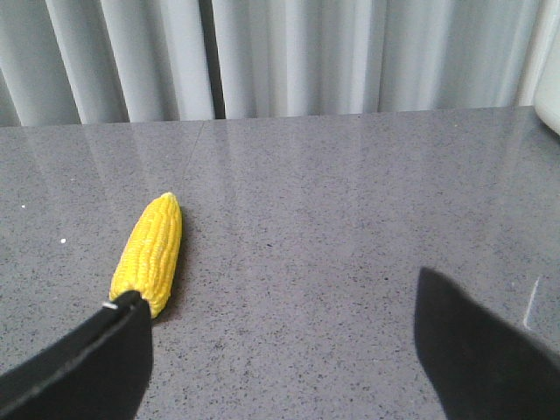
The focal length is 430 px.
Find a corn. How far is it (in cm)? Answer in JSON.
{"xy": [144, 270], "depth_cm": 36.7}
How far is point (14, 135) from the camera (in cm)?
74.5
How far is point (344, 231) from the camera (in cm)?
48.0
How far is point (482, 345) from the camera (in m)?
0.083
